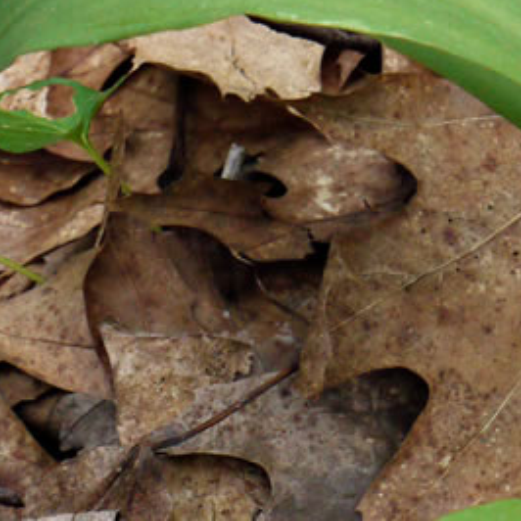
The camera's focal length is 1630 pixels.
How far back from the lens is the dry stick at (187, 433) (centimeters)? 38.1
